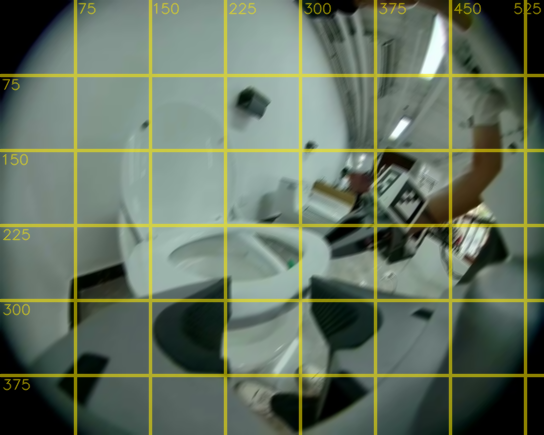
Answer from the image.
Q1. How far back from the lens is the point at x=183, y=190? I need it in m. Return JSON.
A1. {"result_m": 0.348}

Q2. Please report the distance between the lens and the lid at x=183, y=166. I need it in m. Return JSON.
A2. {"result_m": 0.328}

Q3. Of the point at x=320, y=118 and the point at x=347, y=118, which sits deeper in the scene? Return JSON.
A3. {"result": "point at x=347, y=118"}

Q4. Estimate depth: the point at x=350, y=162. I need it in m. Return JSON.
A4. {"result_m": 5.116}

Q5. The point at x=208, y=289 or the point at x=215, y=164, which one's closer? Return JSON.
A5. {"result": "point at x=208, y=289"}

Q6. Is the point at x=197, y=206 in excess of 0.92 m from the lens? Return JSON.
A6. {"result": false}

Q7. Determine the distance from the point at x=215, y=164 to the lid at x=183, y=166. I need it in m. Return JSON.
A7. {"result_m": 0.113}

